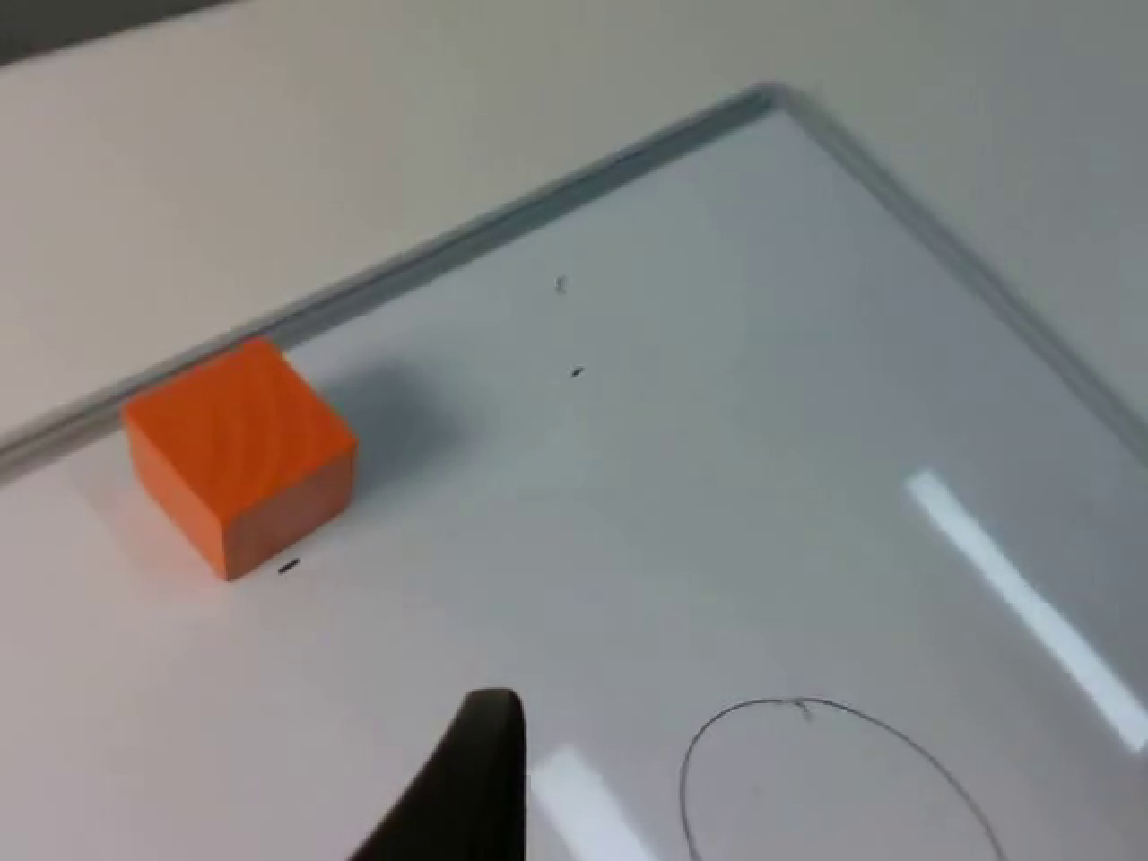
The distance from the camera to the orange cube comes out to 13 in.
